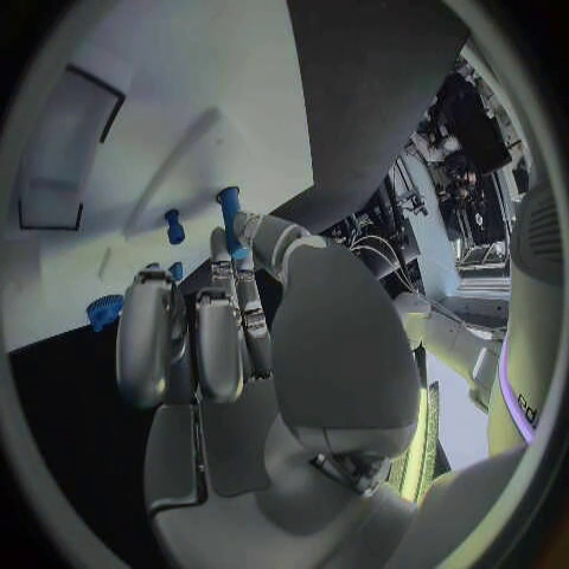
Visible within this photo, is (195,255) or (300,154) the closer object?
(300,154)

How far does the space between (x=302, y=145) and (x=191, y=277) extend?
283 millimetres

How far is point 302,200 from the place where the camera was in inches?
9.60

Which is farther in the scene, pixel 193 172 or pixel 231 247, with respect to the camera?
pixel 231 247

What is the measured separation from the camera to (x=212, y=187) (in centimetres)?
11.1

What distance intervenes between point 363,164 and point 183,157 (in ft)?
0.833

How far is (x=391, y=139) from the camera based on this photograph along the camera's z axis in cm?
16.1

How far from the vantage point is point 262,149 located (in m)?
0.107

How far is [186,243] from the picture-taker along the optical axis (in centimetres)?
16.0

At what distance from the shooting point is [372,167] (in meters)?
0.233

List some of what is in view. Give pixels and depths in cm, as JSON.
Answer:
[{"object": "small blue peg", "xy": [231, 212], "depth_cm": 12.1}]

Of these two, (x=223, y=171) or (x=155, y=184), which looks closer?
(x=155, y=184)

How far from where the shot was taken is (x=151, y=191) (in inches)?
2.99

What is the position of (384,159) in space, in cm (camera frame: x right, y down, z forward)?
(18.8, -17.9, 21.6)

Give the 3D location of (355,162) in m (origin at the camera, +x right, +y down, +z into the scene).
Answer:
(0.112, -0.145, 0.196)

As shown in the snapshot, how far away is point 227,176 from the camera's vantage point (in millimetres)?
110

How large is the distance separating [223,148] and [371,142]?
0.191m

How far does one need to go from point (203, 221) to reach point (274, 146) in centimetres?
8.8
